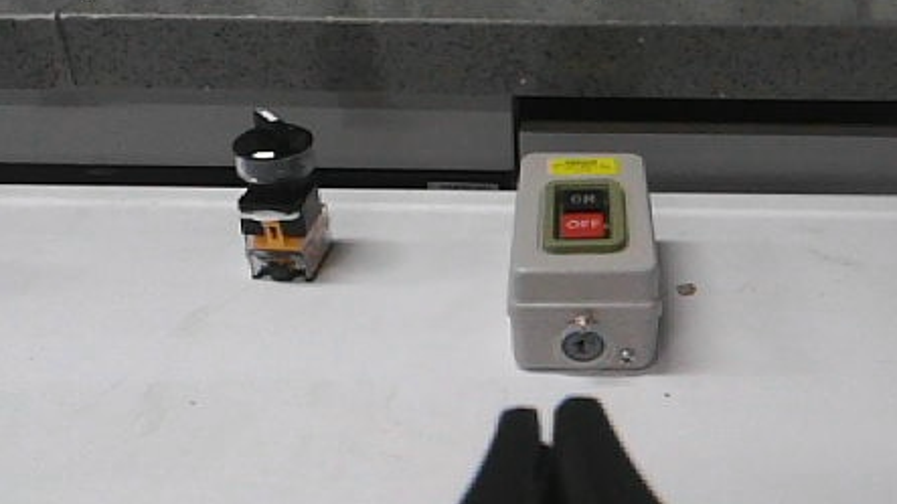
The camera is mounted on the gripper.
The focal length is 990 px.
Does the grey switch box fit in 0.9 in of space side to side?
No.

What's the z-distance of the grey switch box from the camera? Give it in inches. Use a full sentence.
From where the picture was taken, the grey switch box is about 14.6 in away.

